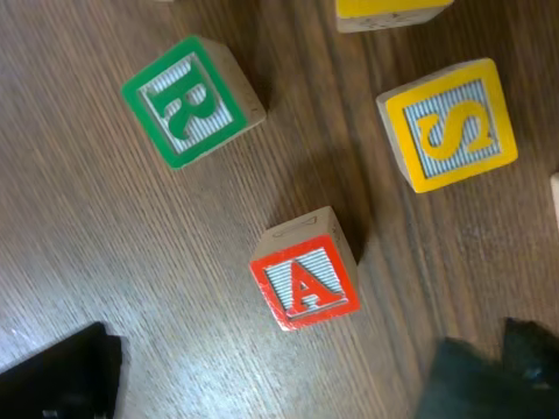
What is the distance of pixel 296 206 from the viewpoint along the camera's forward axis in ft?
0.500

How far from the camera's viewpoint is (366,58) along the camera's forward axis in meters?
0.132

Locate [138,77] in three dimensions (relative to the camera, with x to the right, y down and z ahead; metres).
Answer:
(-0.043, -0.040, 0.115)

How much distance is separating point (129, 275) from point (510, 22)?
180 millimetres

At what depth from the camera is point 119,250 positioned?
0.171 meters

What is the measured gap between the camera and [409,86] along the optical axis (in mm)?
113

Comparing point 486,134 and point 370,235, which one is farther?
point 370,235

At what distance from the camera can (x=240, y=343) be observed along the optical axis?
17.7 centimetres

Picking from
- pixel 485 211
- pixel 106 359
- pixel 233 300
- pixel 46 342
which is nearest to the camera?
pixel 106 359

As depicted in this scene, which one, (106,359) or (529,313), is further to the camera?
(529,313)

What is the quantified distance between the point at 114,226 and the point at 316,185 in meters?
0.090

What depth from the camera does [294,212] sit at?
15.3cm

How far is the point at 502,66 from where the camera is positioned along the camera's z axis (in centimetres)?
12.6

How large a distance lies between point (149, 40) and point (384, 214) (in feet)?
0.364

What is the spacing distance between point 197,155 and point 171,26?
2.18 inches

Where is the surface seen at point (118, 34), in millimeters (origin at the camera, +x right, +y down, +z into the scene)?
(-60, -66, 142)

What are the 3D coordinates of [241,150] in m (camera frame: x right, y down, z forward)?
(-0.015, -0.023, 0.149)

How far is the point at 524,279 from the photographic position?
148mm

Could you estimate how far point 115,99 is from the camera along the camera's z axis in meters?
0.150

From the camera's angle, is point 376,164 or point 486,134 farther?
point 376,164

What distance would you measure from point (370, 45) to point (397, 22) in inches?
0.56

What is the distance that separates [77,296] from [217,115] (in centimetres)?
12.4

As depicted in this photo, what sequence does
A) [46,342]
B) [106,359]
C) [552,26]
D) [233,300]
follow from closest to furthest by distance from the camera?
[106,359]
[552,26]
[233,300]
[46,342]
